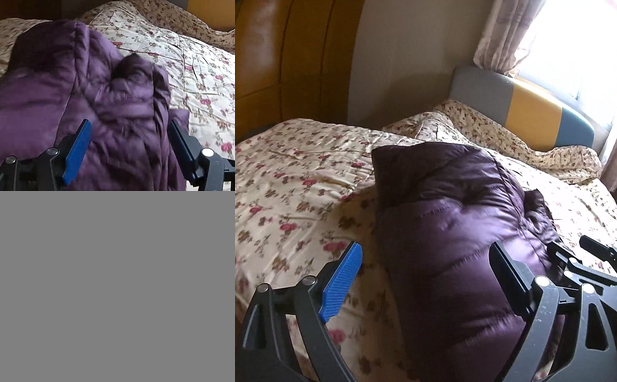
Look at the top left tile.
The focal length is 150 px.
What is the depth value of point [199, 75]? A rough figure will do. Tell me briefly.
Roughly 0.34 m.
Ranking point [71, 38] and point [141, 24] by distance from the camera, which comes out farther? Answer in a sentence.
I think point [141, 24].
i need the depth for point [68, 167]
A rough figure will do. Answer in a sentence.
Point [68, 167] sits about 0.07 m away.
